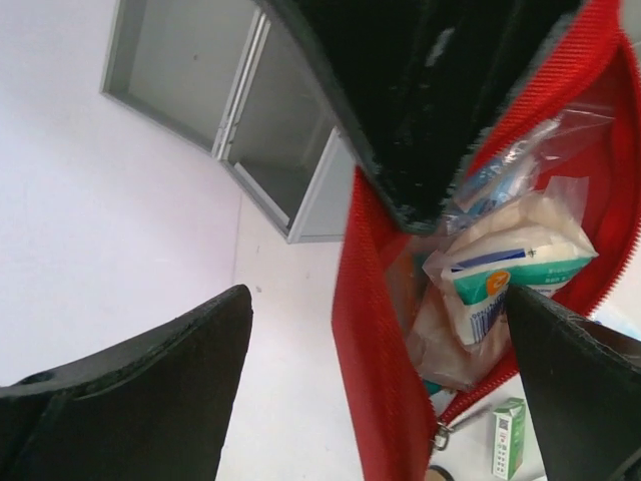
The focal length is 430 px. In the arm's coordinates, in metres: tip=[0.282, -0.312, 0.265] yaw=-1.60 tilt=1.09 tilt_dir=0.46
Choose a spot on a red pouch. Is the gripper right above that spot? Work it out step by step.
Red pouch: pixel (592, 64)
Going straight down, the gripper lands at: (593, 269)
Offset right in the picture ≈ 0.068 m
Offset up in the picture ≈ 0.063 m
Picture right, in the arm's axes = (cos(yaw), sin(yaw)) = (cos(-1.60), sin(-1.60)) = (-0.029, -1.000)
Picture up, in the arm's axes = (-sin(yaw), cos(yaw)) = (1.000, -0.029)
Move = offset right × picture right + offset up × picture up = 0.068 × (-0.029, -1.000) + 0.063 × (1.000, -0.029) = (0.061, -0.070) m
Target = tip + move = (0.282, -0.312) + (0.061, -0.070) = (0.343, -0.382) m
Length of the move = √(0.061² + (-0.070)²) = 0.093 m
Lined up (within 0.02 m)? 0.093 ≥ 0.02, so no
